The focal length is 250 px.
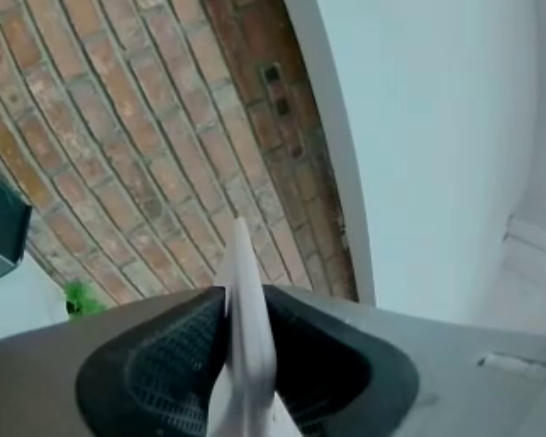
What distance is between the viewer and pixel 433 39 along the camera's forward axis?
50.9 centimetres

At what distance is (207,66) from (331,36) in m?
0.247

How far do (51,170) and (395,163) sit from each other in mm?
782

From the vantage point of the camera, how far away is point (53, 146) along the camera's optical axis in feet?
1.176

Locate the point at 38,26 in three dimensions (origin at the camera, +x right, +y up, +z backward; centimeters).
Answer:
(-39.7, 30.4, -24.3)

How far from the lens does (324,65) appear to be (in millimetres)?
445

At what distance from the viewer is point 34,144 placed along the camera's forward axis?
339 mm

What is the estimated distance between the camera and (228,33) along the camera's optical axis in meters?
0.411

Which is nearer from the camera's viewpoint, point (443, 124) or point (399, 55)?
point (399, 55)

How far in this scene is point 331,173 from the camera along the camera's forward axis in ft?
2.383

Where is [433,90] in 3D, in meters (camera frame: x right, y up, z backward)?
(0.446, 0.321, -0.586)

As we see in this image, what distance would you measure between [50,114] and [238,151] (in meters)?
0.391

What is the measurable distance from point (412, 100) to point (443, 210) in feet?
1.688

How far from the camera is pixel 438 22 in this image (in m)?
0.493

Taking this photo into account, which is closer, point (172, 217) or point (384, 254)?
point (172, 217)

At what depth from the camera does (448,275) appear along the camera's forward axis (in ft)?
4.198

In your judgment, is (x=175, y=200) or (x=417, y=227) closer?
(x=175, y=200)
